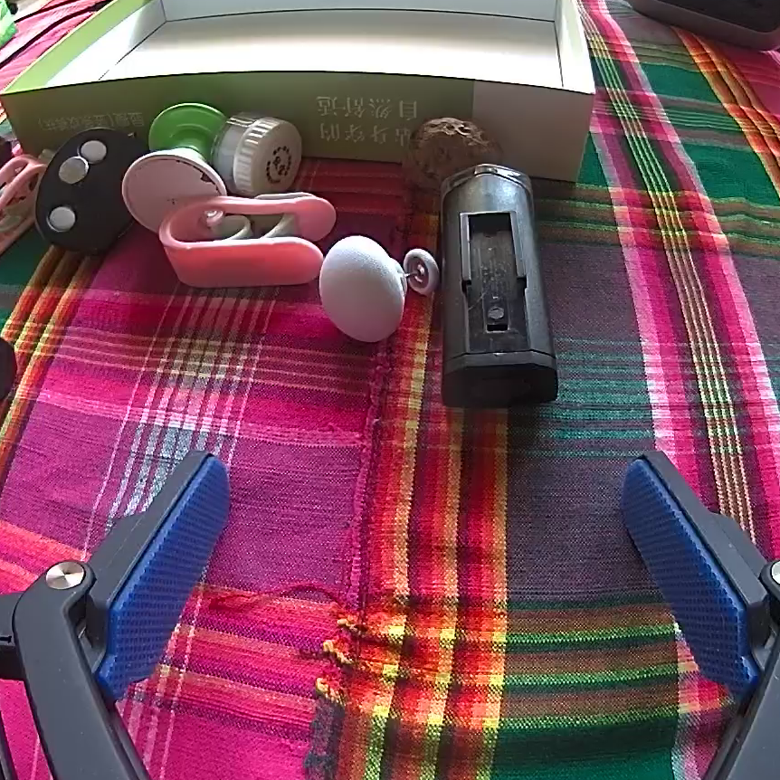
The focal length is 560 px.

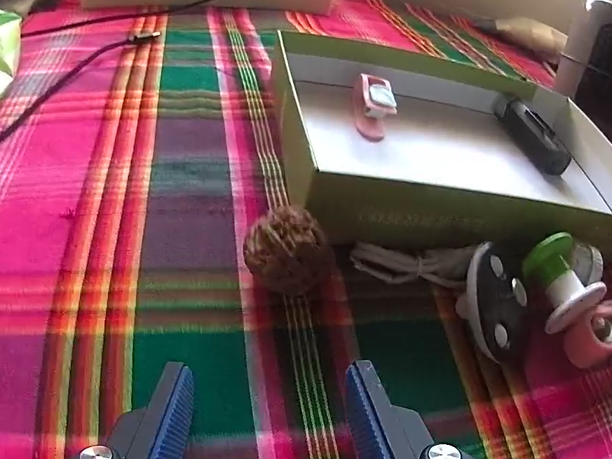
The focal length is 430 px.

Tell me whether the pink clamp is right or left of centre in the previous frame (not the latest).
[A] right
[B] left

B

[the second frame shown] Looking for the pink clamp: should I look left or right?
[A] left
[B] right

B

